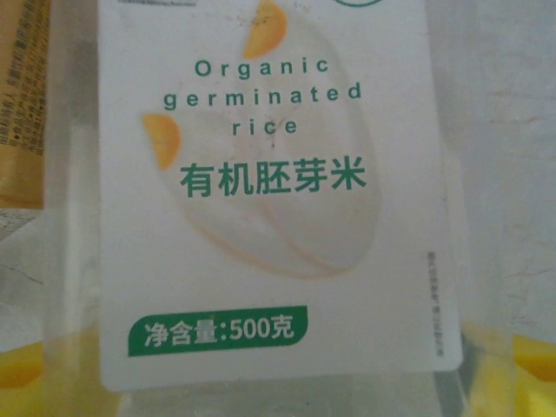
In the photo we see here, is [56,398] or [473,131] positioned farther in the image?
[473,131]

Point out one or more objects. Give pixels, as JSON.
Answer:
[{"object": "white label", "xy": [269, 174]}]

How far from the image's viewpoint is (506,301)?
109 millimetres

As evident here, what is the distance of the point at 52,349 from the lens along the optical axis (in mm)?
74

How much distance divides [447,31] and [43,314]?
164 mm

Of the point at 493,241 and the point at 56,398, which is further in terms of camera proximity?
the point at 493,241

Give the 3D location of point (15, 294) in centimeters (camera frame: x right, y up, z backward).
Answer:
(-8.4, -2.8, -10.9)

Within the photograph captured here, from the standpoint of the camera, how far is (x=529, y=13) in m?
0.117

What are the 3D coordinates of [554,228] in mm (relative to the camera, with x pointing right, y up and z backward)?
(92, -6, -111)

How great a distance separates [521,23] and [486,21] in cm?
1.2

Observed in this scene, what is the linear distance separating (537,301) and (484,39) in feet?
0.293

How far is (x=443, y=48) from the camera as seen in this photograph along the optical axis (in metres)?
0.116

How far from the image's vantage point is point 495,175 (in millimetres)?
113

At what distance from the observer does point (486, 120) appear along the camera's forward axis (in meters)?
0.114

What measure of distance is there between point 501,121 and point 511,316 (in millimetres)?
64

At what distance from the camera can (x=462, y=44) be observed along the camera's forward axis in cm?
11.6

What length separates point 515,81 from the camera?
115 mm
